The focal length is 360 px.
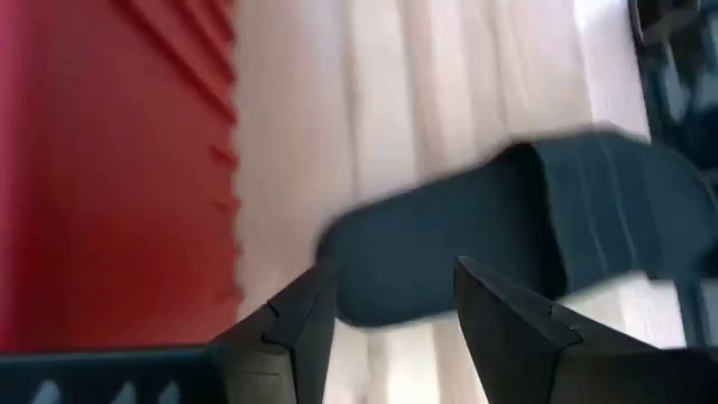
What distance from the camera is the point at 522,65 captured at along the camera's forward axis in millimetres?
279

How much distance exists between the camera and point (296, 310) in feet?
0.231

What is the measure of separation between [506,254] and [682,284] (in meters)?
0.136

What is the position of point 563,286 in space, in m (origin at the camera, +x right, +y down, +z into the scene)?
(0.127, 0.051, 0.228)

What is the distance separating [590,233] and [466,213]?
76 mm

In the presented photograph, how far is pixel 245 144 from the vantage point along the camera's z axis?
0.260m

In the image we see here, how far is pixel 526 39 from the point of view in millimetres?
282

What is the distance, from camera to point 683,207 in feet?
0.764

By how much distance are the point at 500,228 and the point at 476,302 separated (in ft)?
0.543

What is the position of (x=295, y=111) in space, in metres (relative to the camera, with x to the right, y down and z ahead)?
(-0.049, -0.069, 0.266)

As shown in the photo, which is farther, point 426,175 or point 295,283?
point 426,175

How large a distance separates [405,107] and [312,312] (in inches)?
8.95

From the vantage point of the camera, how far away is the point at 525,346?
2.70 inches

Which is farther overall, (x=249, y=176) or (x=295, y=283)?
(x=249, y=176)

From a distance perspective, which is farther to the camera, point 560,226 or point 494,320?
point 560,226

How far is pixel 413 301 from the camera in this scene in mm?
235

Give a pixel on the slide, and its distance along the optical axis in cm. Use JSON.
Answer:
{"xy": [393, 275], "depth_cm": 23.7}

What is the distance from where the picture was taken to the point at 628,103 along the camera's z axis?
27.7 cm
